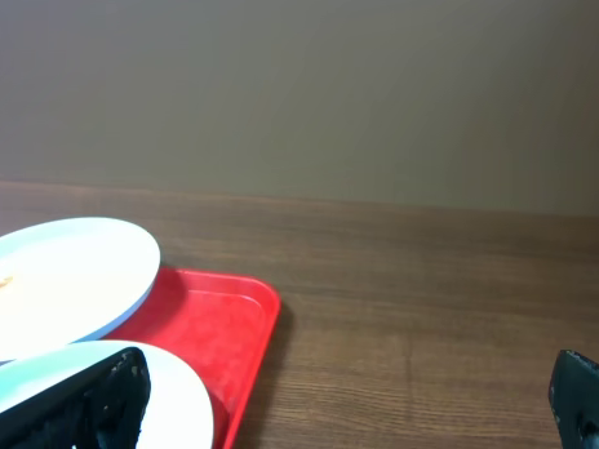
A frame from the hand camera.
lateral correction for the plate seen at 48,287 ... Left.
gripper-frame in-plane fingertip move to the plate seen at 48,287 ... 11.1 in left, then 5.9 in down.
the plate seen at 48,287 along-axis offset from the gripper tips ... 9.8 in.
